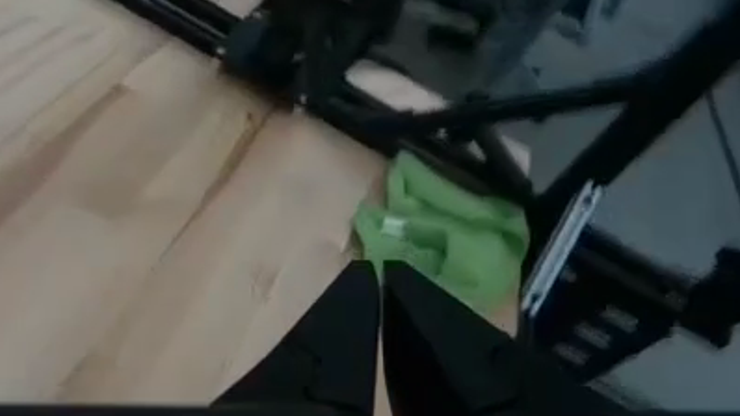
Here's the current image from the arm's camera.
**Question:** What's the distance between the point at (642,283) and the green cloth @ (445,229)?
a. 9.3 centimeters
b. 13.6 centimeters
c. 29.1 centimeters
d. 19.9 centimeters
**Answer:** c.

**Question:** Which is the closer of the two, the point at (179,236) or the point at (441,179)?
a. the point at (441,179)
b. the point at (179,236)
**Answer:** b.

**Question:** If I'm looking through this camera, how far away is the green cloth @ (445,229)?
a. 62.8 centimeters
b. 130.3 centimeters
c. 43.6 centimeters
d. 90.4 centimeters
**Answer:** a.

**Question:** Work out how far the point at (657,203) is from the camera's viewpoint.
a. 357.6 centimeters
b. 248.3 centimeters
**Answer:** b.

